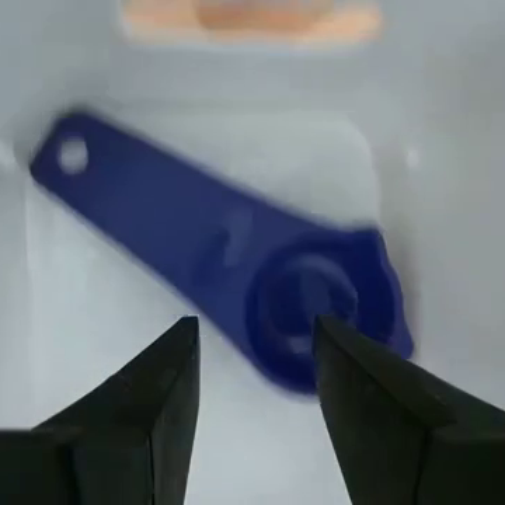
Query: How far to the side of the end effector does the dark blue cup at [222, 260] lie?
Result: Roughly 8 millimeters left for the dark blue cup at [222, 260].
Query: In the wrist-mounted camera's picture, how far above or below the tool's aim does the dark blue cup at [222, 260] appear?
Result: That's 6 millimeters up, gripper frame.
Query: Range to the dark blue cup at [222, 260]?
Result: It's 138 millimeters away.
